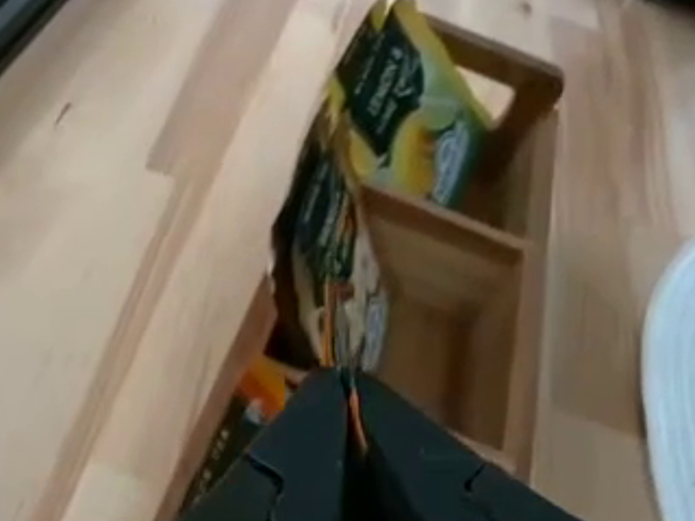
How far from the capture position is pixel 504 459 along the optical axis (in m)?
0.172

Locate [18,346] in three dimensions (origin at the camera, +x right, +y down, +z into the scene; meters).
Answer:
(-0.099, 0.026, 0.203)

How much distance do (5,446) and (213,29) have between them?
22.6 centimetres

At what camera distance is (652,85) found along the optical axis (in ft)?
1.391

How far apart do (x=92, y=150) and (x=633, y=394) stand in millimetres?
221

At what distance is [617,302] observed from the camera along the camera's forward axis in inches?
11.59

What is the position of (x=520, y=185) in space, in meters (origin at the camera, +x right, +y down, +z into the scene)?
(0.060, -0.026, 0.255)

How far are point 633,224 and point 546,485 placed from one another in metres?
0.152

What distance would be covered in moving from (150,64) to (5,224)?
0.112 m

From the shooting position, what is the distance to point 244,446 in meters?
0.148

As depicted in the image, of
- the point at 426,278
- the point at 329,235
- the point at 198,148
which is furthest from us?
the point at 198,148

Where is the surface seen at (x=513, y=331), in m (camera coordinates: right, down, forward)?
(0.047, 0.020, 0.204)

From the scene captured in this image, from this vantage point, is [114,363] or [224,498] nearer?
[224,498]

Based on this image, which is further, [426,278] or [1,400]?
[426,278]

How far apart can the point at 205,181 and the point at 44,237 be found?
6.6 centimetres

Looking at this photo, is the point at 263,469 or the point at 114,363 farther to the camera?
the point at 114,363

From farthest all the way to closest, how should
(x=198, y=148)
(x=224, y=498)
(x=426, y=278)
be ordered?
(x=198, y=148) → (x=426, y=278) → (x=224, y=498)

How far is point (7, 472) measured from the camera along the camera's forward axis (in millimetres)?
179

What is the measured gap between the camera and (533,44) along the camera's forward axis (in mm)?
418

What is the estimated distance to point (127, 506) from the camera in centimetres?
18.4

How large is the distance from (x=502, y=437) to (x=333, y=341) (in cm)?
4.9

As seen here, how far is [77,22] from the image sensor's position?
0.312m

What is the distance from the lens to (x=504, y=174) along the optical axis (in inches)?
10.88
